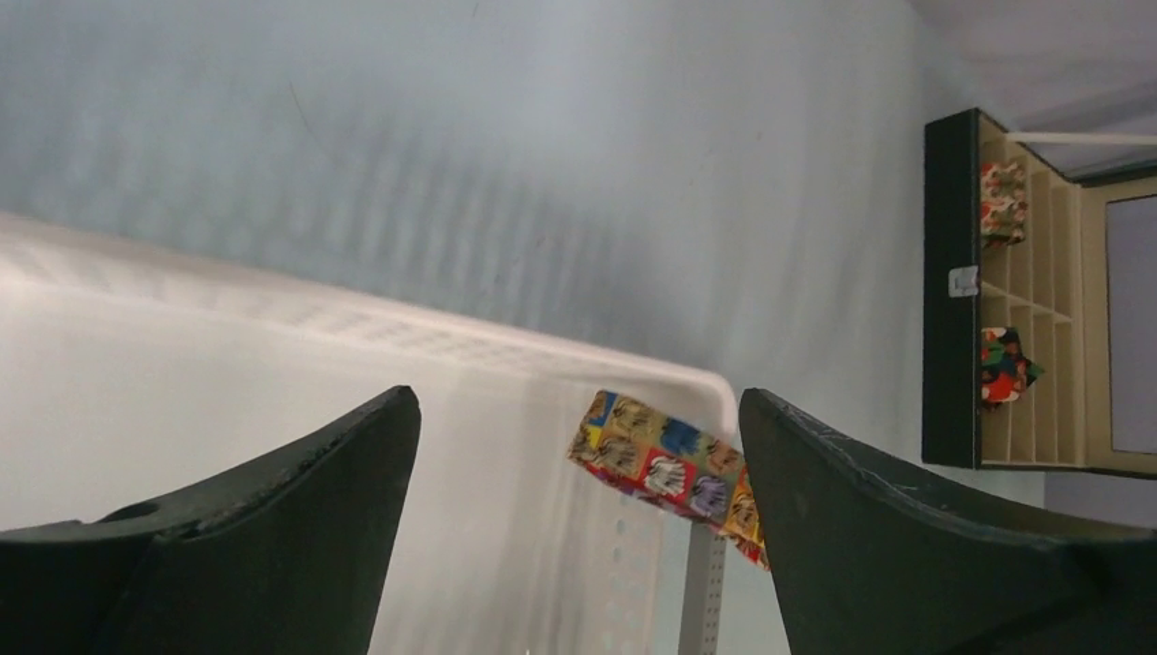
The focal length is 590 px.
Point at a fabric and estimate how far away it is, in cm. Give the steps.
Location: (648, 453)
Endpoints: (666, 509), (707, 434)
Size in pixels = sqrt((707 - 666)**2 + (509 - 434)**2) = 85 px
True size ~ 3.8 cm
Depth = focal length * true size / size in pixels = 590 * 3.8 / 85 = 26.4 cm
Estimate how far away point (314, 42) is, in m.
0.263
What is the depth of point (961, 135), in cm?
55.4
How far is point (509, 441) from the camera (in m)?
0.305
